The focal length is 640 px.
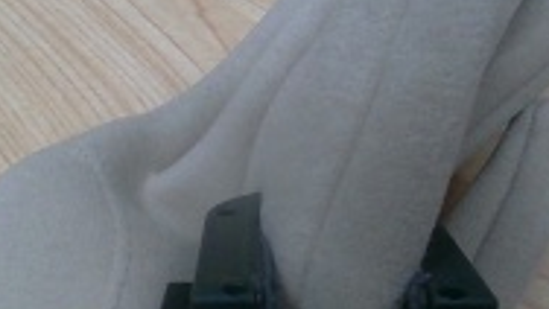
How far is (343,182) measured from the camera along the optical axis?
89 mm

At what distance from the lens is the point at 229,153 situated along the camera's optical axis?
13.4 cm

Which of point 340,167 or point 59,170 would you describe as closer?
point 340,167

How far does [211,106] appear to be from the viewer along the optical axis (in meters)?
0.146

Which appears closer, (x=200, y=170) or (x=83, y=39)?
(x=200, y=170)

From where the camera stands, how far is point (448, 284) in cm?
7.8

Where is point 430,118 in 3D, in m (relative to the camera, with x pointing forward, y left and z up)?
(0.089, -0.021, 0.005)

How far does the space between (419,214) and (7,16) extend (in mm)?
138

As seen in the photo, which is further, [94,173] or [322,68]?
[94,173]

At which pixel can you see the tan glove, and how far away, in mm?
[392, 123], 90 mm

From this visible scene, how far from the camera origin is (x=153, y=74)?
16.2cm

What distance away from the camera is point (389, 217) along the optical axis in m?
0.086

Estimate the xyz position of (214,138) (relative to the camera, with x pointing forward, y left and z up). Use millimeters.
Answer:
(138, 13, 3)

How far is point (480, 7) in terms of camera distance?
3.59 inches

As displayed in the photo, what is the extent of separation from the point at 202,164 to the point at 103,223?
0.024 meters

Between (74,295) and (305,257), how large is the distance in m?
0.047

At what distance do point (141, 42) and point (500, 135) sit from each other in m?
0.093

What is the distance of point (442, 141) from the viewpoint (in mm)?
90
